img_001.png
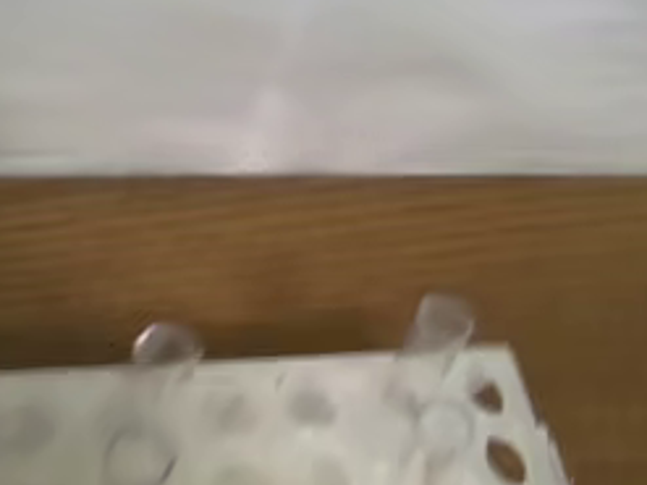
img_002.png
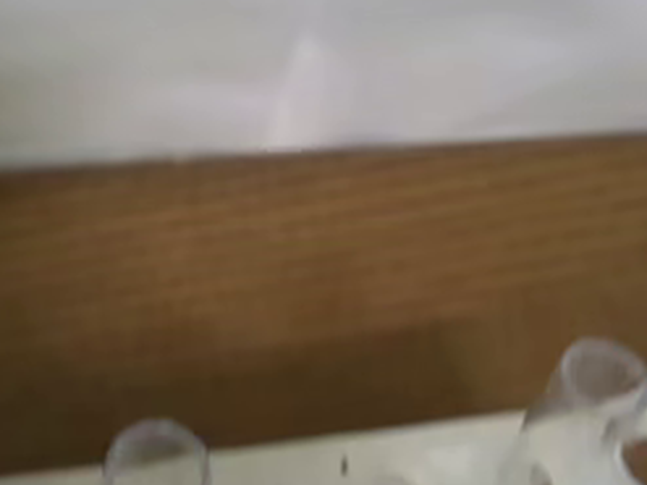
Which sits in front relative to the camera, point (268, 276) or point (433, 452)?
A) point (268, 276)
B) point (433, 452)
B
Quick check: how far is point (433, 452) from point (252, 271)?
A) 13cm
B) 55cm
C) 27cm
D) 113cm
A
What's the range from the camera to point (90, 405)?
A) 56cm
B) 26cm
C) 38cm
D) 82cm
B
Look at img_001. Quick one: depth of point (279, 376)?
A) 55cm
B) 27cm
B
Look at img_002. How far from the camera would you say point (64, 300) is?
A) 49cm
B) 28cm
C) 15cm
B
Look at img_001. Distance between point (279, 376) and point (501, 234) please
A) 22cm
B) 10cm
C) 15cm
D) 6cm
A
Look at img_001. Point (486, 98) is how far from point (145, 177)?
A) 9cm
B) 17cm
B
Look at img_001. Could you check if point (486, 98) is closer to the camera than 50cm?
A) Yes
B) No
A
